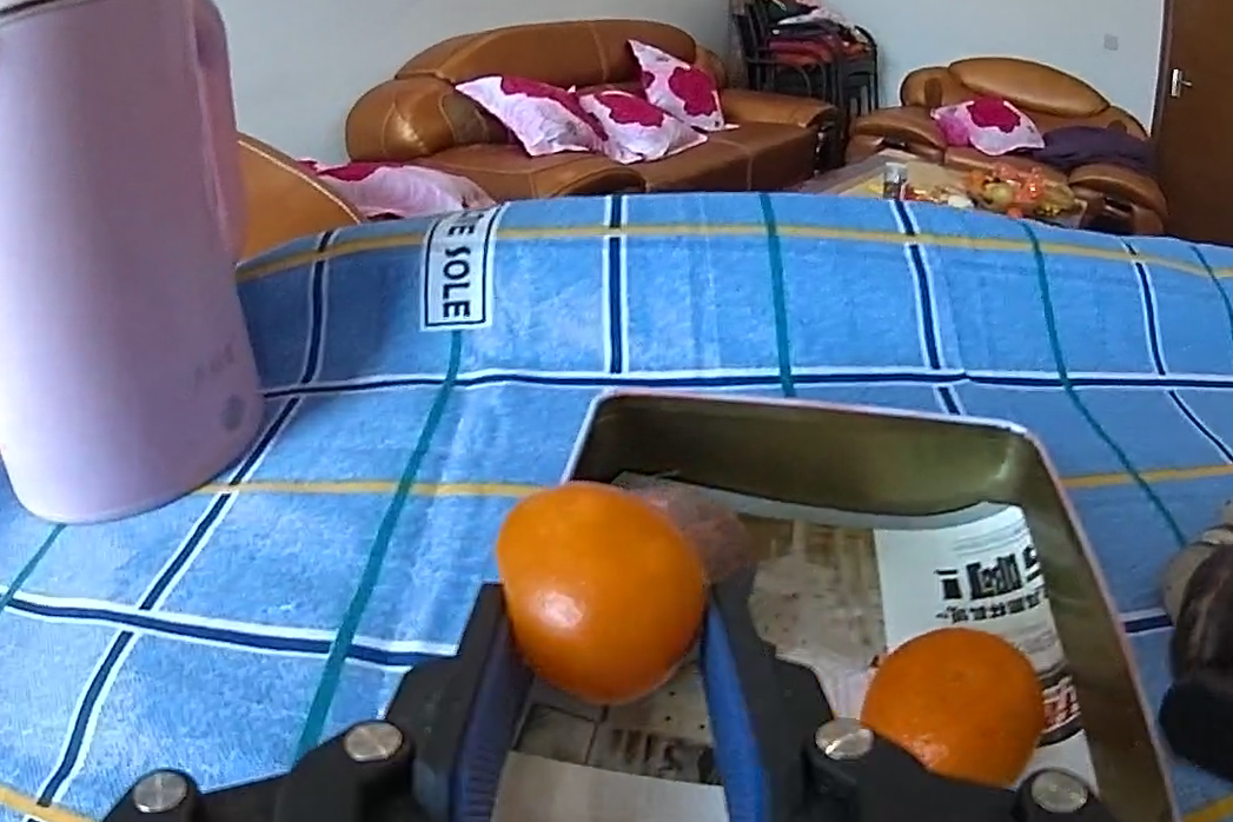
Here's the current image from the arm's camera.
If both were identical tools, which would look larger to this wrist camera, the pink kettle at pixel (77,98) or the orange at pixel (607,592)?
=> the orange
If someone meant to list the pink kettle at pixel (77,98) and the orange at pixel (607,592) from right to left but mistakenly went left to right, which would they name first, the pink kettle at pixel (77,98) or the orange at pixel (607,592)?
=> the pink kettle
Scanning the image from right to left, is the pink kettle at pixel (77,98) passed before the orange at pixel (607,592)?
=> no
